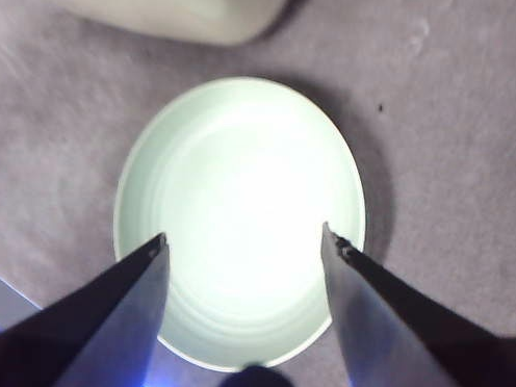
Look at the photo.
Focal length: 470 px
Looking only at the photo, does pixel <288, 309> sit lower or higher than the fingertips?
lower
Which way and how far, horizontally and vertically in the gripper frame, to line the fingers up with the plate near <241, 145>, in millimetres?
left by 4mm, down by 47mm
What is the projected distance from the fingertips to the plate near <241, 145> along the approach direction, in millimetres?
211mm
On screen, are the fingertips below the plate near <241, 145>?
yes
